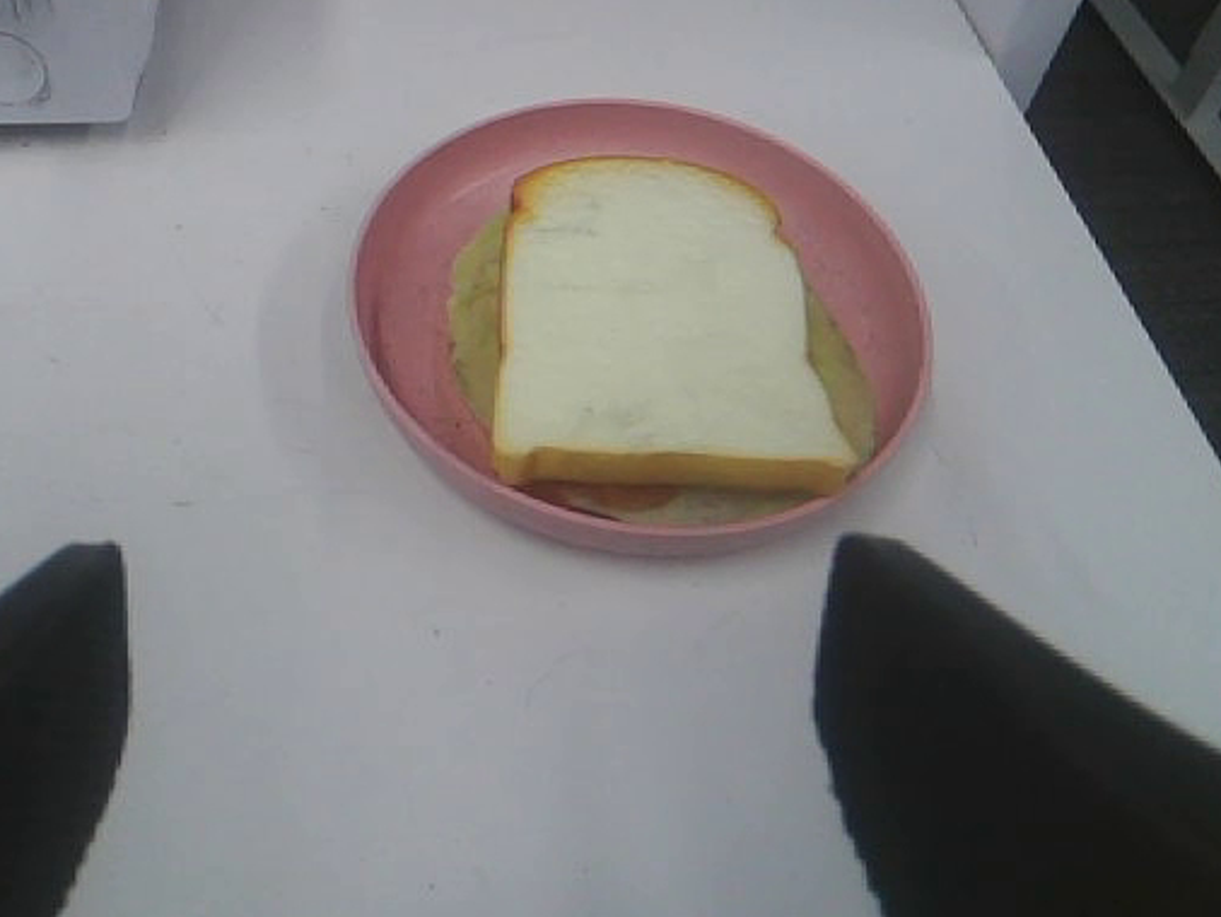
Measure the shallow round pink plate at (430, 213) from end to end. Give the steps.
Actual size ≈ 20.5 cm
Opposite edges: (355, 328), (927, 328)
Apparent size = 927 - 355 = 572 px
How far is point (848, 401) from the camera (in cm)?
39.4
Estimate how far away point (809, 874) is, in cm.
33.7
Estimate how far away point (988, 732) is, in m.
0.089
